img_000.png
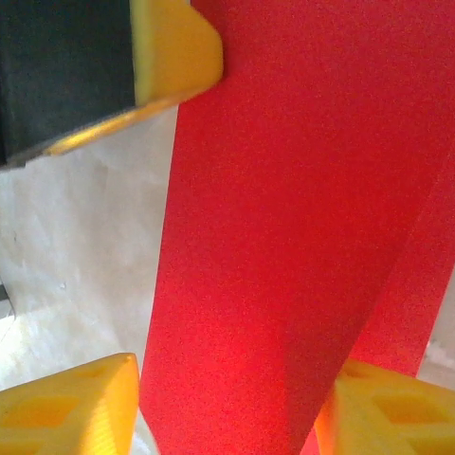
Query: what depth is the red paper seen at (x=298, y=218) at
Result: 4.4 in
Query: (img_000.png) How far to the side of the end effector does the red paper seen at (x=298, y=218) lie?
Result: right 0.9 in
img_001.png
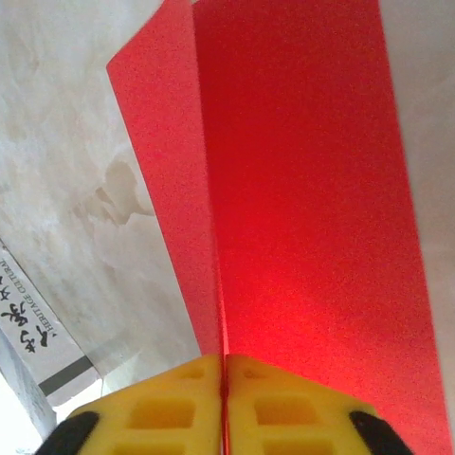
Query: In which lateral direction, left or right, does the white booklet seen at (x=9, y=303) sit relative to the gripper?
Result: left
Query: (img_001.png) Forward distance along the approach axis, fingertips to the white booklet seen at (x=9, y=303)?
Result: 7.6 in
